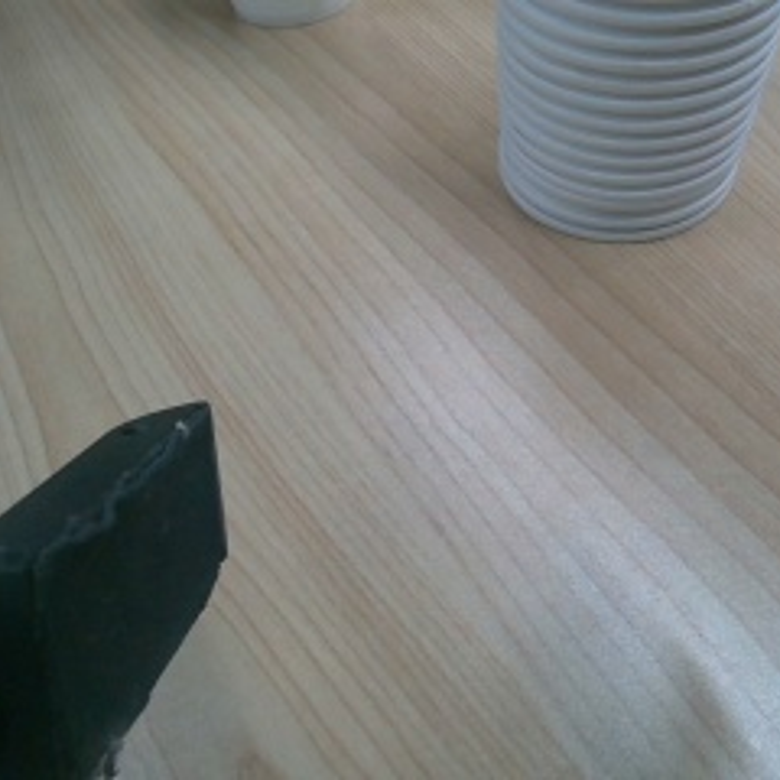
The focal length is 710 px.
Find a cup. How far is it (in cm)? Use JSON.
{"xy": [632, 76], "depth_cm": 16.0}
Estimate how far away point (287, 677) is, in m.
0.14
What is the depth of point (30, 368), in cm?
19.0
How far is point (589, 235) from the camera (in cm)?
20.1
